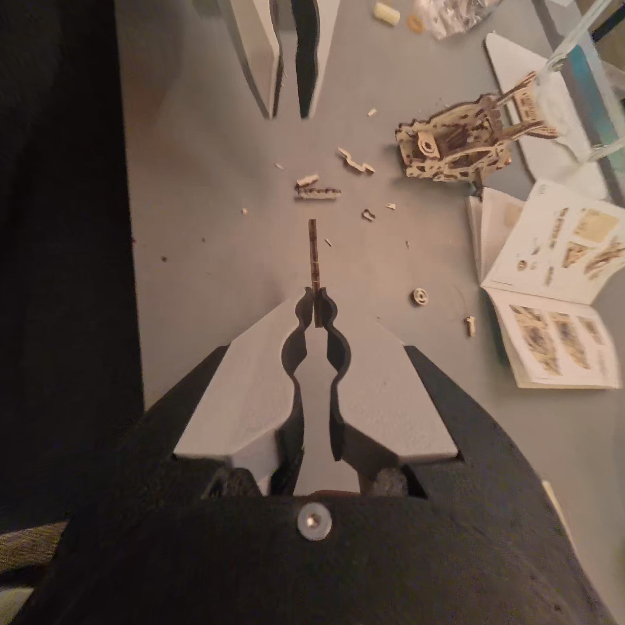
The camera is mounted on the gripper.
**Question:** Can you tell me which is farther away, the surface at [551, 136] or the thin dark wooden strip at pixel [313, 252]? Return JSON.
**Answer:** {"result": "surface at [551, 136]"}

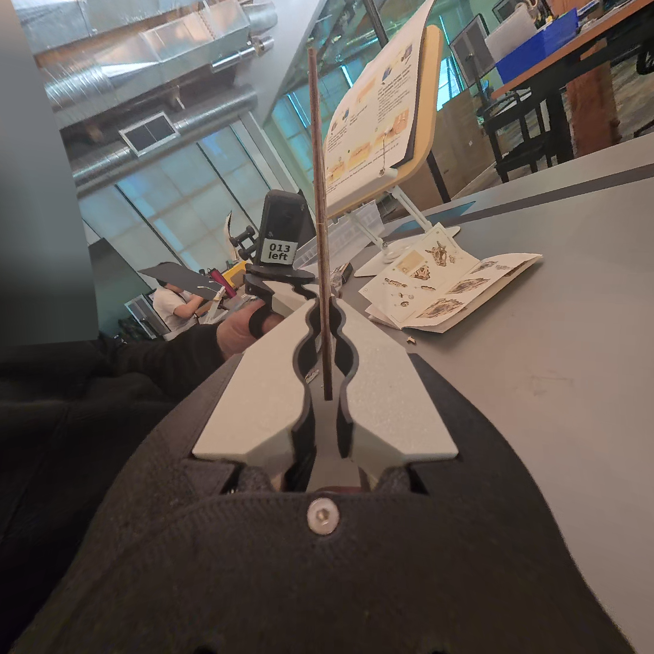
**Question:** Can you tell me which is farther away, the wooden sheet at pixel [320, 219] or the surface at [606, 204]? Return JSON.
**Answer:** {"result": "surface at [606, 204]"}

